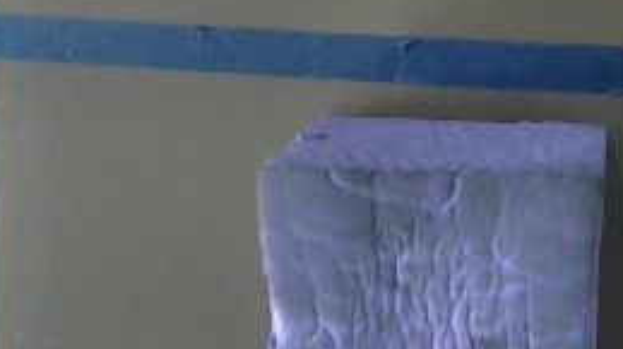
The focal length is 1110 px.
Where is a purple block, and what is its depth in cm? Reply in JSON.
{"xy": [434, 333], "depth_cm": 16.9}
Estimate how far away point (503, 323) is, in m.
0.167
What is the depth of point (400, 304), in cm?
17.0
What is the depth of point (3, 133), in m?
0.241
